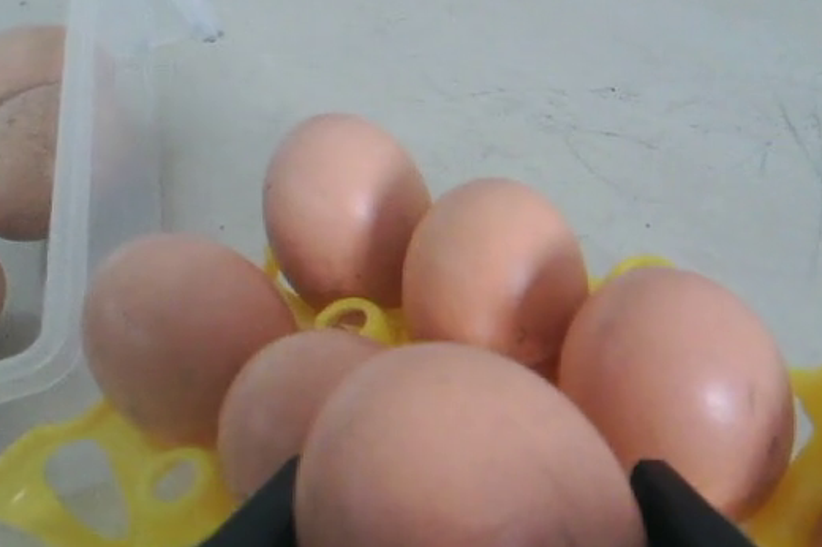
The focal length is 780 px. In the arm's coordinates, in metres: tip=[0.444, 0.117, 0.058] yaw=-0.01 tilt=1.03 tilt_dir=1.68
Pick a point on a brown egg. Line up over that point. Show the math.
Brown egg: pixel (468, 527)
Where the gripper would land: (479, 513)
Error right in the picture ≈ 0.005 m
Error up in the picture ≈ -0.018 m
Picture right, in the arm's axes = (cos(yaw), sin(yaw)) = (cos(-0.01), sin(-0.01)) = (1.000, -0.010)
Picture up, in the arm's axes = (-sin(yaw), cos(yaw)) = (0.010, 1.000)
Move = error right · picture right + error up · picture up = 0.005 · (1.000, -0.010) + (-0.018) · (0.010, 1.000) = (0.005, -0.018) m
Goal = tip + move = (0.444, 0.117) + (0.005, -0.018) = (0.449, 0.099) m
Distance to move = √(0.005² + (-0.018)²) = 0.019 m
Lined up to begin with (within 0.02 m)? 0.019 < 0.02, so yes
